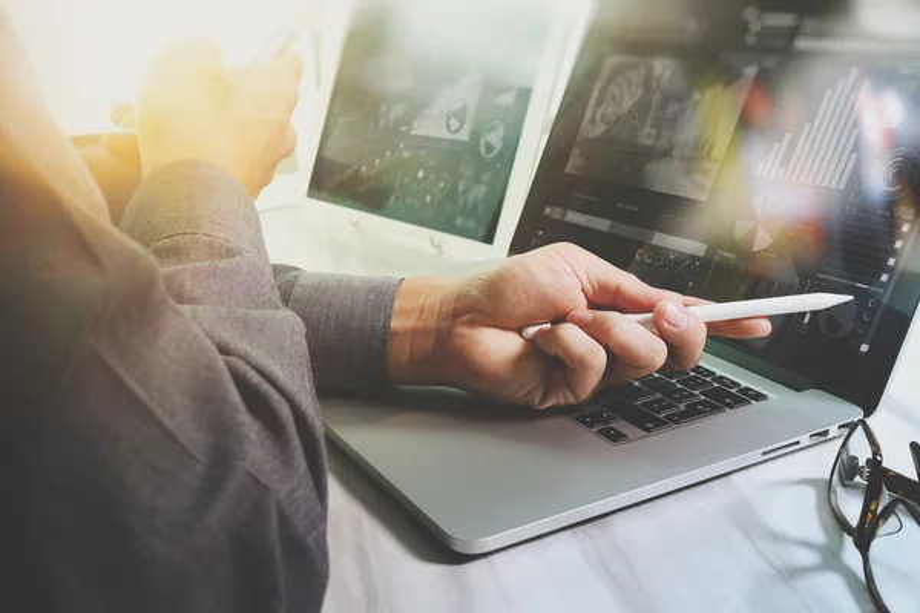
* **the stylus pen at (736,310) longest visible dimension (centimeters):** 16.5
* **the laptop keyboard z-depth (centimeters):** 56.8
